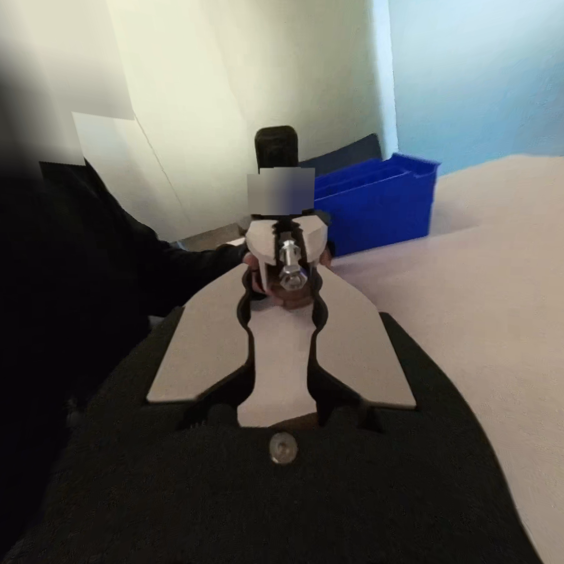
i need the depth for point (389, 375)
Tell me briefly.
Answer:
About 2.6 inches.
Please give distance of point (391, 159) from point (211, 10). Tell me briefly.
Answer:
They're about 43.4 inches apart.
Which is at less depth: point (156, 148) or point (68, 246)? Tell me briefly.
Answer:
I'd say point (68, 246).
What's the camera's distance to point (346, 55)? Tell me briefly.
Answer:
Depth: 40.6 inches.
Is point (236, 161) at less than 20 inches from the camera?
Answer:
no
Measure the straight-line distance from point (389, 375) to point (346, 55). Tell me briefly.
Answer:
It's about 56.0 inches.
